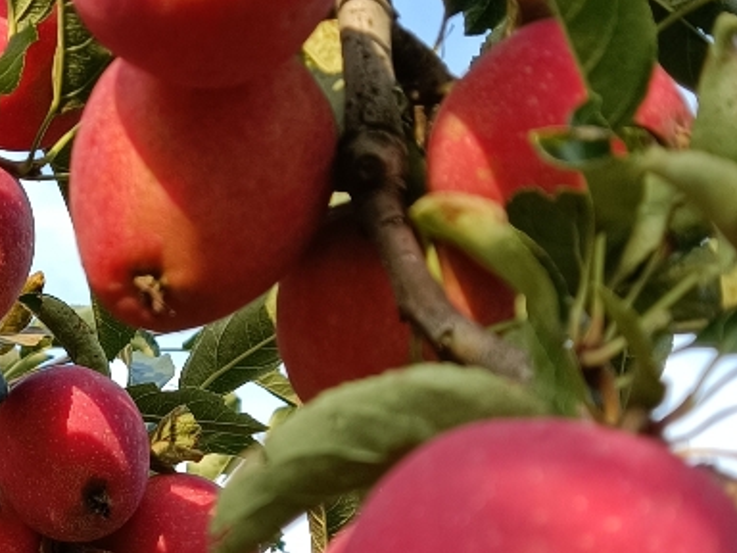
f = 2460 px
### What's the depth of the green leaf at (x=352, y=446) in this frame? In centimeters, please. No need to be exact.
The camera is 36 cm from the green leaf at (x=352, y=446).

